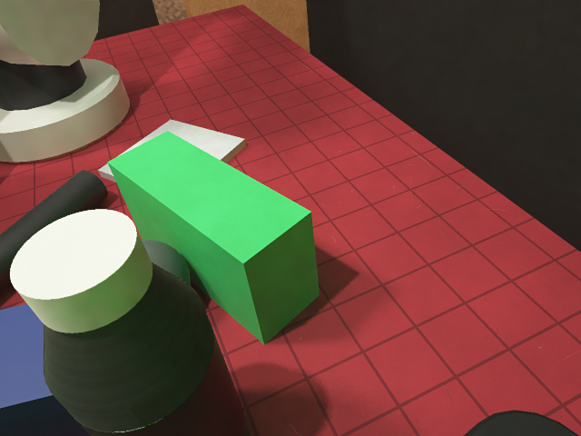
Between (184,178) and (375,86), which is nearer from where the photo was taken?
(184,178)

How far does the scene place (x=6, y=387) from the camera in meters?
0.163

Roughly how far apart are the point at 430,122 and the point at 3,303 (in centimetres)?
42.6

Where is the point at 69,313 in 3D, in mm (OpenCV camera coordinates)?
(-50, 22, 102)

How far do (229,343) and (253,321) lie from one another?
0.022m

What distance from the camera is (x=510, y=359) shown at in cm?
20.1

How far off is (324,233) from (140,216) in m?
0.109

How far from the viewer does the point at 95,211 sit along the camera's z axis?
120 mm

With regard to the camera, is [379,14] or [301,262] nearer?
[301,262]

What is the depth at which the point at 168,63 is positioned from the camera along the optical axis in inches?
19.64

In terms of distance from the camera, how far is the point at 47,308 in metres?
0.101

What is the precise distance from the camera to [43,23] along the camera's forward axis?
12.79 inches

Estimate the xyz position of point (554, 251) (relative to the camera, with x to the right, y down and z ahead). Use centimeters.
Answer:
(14.3, 1.8, 24.4)

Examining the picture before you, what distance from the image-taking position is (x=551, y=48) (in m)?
0.329

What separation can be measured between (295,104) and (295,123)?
34mm

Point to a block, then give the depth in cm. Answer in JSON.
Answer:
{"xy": [223, 231], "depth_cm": 19.6}

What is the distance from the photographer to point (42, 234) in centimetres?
11.5

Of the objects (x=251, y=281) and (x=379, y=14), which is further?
(x=379, y=14)
